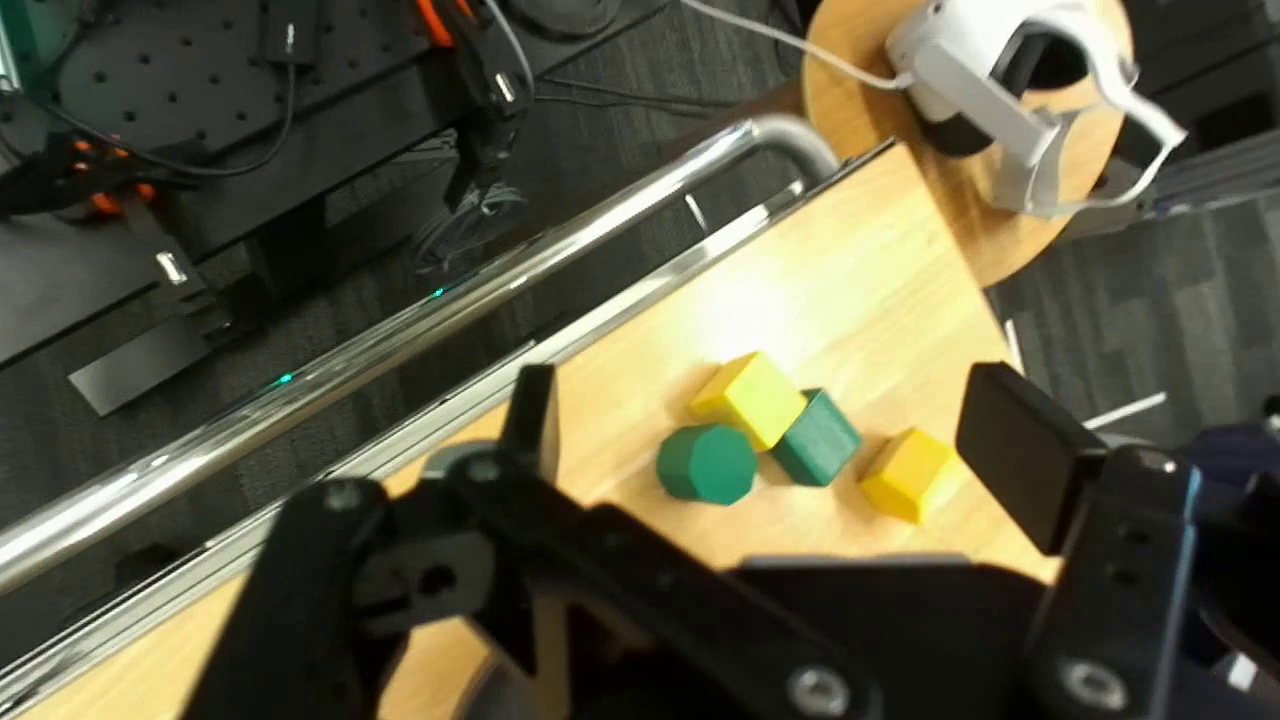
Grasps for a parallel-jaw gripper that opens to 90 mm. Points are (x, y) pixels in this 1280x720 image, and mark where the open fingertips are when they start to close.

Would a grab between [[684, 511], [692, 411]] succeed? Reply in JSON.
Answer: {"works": true}

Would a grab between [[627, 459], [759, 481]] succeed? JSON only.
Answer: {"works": true}

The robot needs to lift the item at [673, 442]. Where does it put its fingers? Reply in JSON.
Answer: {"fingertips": [[691, 520], [700, 404]]}

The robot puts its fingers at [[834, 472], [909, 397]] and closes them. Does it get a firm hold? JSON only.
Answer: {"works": false, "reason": "misses"}

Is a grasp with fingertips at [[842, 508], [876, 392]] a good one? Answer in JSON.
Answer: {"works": false, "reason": "misses"}

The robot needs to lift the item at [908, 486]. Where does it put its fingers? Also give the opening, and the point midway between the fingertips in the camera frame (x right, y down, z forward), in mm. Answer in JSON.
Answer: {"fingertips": [[863, 535], [927, 410]], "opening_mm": 86, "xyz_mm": [147, 63, 426]}

